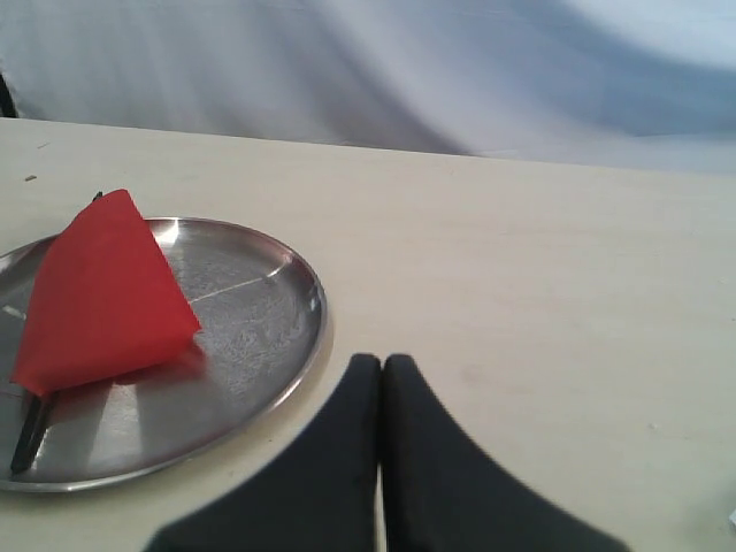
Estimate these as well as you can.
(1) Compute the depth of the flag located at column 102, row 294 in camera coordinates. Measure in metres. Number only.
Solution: 0.37
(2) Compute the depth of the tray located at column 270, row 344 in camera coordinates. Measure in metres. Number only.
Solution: 0.39
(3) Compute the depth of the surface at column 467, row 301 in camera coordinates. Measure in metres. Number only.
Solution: 0.45
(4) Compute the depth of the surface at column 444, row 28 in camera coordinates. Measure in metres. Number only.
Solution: 0.98
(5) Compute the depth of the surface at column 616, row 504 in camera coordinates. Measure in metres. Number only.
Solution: 0.31
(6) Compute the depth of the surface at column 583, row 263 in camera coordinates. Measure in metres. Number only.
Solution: 0.50
